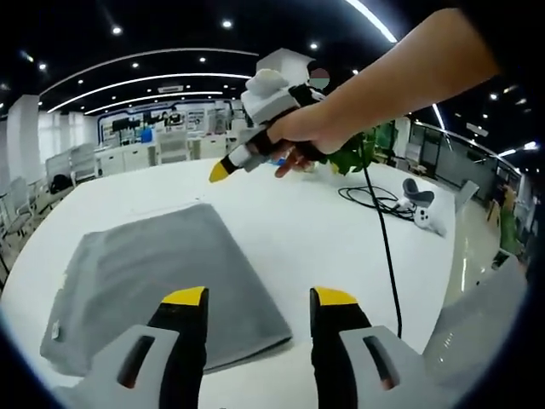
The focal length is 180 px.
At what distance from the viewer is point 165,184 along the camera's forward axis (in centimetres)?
60.6

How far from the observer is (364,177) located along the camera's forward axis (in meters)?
0.87

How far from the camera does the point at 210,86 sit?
4980mm

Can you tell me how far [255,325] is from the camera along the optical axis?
0.18 metres

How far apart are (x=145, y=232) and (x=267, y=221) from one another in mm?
281

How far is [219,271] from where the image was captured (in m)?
0.26

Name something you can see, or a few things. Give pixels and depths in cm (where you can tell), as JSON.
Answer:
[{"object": "grey towel", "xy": [162, 273], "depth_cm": 24.2}, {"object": "black cable", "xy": [384, 230]}, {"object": "green plant", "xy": [362, 153]}, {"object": "white controller", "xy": [421, 204]}, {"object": "wide white table", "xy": [324, 230], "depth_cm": 38.8}]

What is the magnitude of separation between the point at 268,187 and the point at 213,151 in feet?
7.42

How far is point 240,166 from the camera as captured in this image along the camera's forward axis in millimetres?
276

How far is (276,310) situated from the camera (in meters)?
0.21

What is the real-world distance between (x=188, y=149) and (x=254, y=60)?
3094 millimetres

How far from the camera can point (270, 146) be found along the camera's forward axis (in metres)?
0.25

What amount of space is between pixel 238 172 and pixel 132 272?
0.60 m

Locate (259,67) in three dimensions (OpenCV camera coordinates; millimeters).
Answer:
(-163, -3184, 3216)

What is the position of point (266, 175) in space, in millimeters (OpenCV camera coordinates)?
(-2, -136, 747)

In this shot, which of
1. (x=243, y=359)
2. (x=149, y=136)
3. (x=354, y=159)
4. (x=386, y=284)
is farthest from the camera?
(x=149, y=136)

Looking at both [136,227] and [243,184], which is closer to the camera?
[136,227]

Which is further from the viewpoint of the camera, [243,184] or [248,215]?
[243,184]
